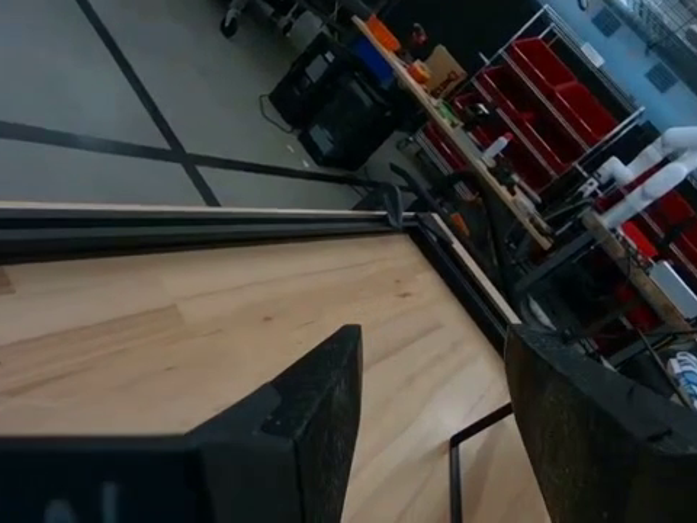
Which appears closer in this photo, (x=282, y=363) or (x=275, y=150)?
(x=282, y=363)

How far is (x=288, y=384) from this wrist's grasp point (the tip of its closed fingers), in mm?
44

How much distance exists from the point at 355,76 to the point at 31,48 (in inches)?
62.07

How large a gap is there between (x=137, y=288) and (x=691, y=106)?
14.740 feet

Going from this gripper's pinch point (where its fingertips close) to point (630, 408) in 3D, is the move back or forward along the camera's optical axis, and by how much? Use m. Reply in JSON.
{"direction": "back", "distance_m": 0.046}

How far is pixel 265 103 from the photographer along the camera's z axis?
2928 mm

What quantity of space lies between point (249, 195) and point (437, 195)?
1.002 m

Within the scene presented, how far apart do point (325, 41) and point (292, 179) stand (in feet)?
3.207

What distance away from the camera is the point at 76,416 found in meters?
0.222

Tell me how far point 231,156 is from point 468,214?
1200mm

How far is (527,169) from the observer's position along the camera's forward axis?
12.873 feet

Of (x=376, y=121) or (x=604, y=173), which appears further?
(x=376, y=121)

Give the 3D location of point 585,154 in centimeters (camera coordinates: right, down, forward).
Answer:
(194.1, -87.6, 366.6)

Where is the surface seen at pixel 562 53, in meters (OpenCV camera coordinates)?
(1.776, -1.733, 3.736)

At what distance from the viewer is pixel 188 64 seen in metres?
2.564

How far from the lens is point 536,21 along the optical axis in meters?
3.794

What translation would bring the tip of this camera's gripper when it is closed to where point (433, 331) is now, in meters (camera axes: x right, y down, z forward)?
(0.074, 0.058, 0.411)

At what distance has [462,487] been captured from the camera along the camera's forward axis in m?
0.373

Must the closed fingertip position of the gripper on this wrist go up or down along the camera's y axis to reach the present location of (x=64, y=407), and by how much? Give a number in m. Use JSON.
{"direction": "down", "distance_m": 0.045}

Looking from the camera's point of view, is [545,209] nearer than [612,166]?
No

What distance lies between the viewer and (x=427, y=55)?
313.0cm

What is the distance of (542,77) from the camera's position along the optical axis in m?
3.802

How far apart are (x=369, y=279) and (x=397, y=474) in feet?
0.699

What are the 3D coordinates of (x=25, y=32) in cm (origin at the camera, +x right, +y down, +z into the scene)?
(-116.3, -82.9, 182.4)

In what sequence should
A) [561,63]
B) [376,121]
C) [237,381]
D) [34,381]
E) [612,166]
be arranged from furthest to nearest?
[561,63]
[376,121]
[612,166]
[237,381]
[34,381]

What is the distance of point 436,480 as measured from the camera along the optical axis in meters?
0.356

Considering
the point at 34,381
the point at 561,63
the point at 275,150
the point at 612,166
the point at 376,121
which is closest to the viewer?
the point at 34,381
